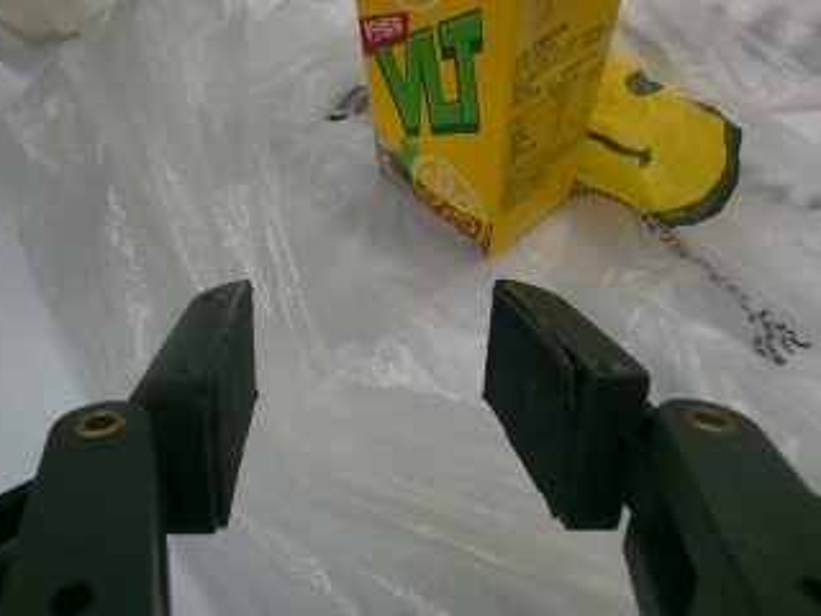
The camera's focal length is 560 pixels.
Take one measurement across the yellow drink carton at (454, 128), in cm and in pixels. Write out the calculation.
Physical span ≈ 7.1 cm
Opposite edges: (375, 128), (586, 128)
Span in the image = 586 - 375 = 211 px
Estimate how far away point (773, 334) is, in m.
0.158
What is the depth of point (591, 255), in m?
0.185
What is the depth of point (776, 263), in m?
0.171
